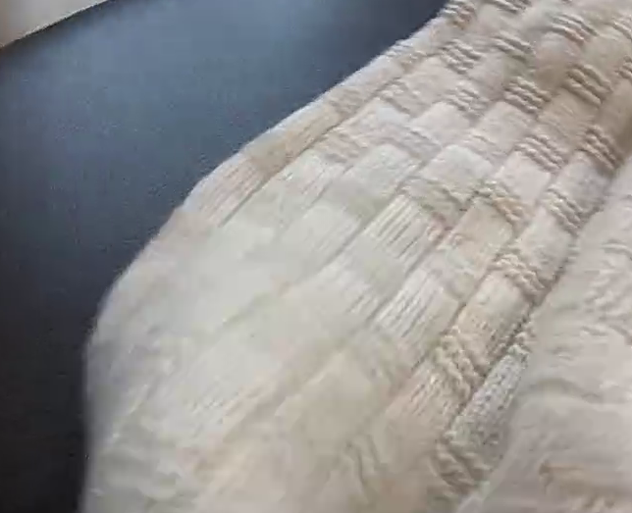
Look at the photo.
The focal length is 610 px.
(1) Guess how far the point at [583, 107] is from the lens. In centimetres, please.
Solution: ~17.7 centimetres
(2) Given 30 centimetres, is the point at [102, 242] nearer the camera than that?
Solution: yes
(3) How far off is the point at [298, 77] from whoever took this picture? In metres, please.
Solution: ~0.231 metres
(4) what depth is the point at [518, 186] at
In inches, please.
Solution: ~6.4 inches
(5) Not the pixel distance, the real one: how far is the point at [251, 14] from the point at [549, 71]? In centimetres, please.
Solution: ~13.7 centimetres
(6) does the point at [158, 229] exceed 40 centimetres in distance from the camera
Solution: no
